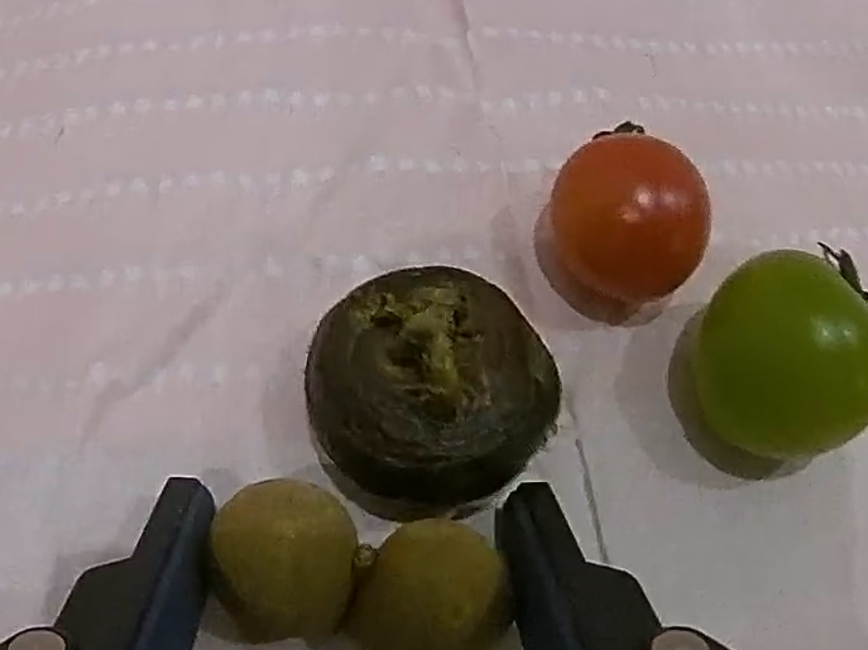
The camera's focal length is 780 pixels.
1. Distance of the green tomato seen at (790, 359) relative to the red tomato seen at (628, 205)?
3.9 cm.
2. Can you estimate how wide the dark wrinkled fruit seen at (431, 381) actually is?
3.8 cm.
